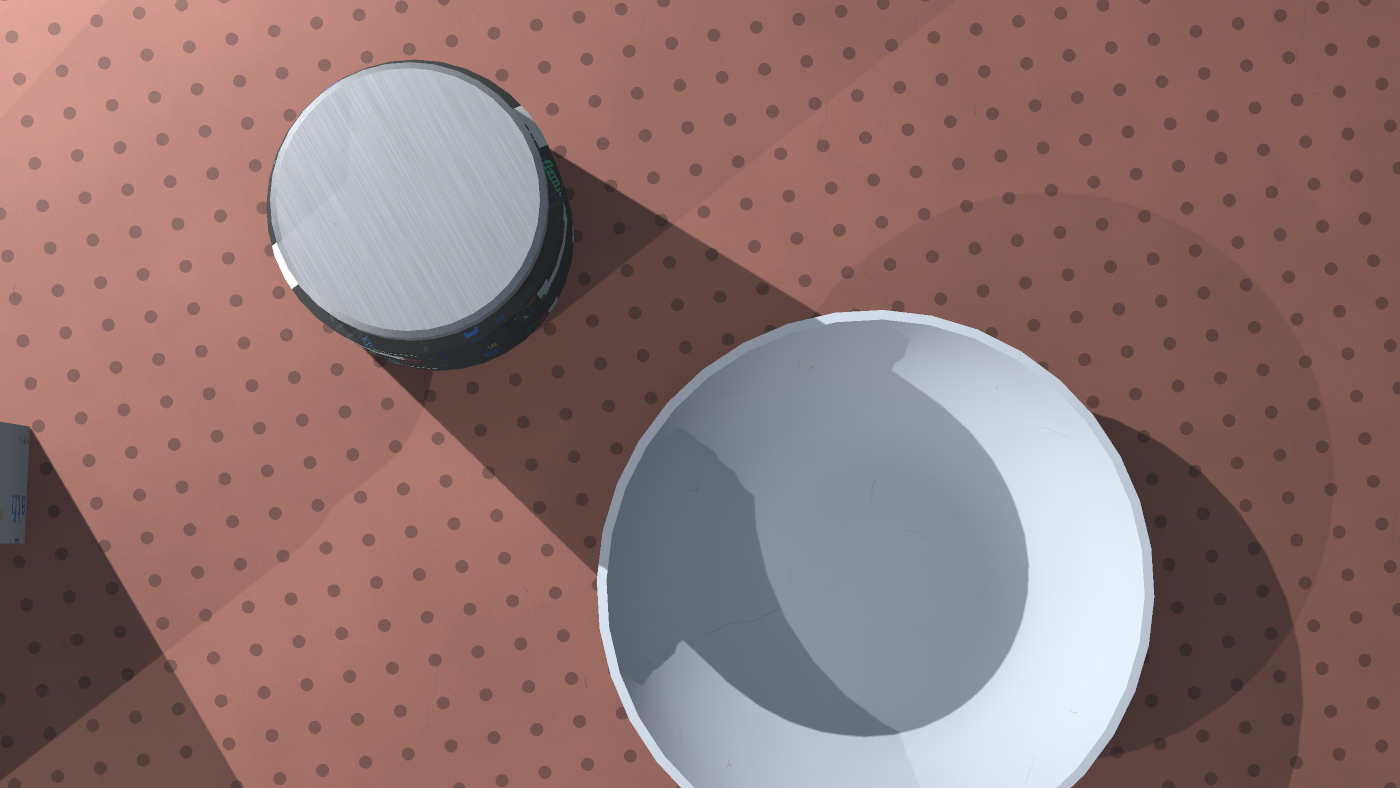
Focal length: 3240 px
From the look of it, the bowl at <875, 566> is 1039 mm from the camera.
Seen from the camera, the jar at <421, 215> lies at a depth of 927 mm.
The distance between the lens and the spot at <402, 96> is 929 mm.
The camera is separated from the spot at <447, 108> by 928 mm.
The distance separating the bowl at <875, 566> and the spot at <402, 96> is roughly 228 mm.
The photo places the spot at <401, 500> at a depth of 1044 mm.
